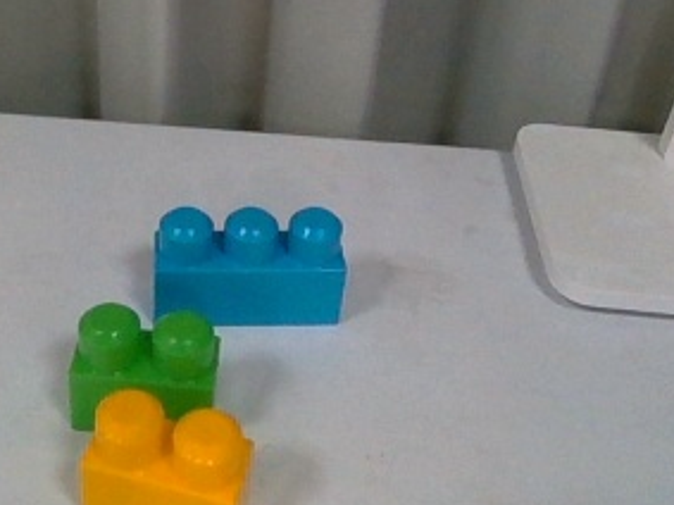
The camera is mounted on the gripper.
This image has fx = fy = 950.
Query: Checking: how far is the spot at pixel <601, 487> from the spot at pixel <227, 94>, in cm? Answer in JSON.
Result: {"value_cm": 39.7}
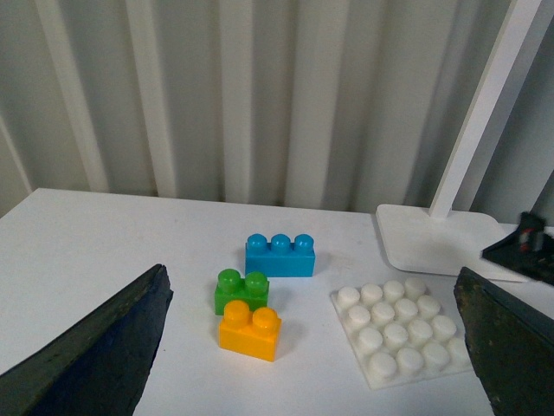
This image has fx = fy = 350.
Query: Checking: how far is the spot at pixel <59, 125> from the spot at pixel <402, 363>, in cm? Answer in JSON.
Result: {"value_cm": 70.6}
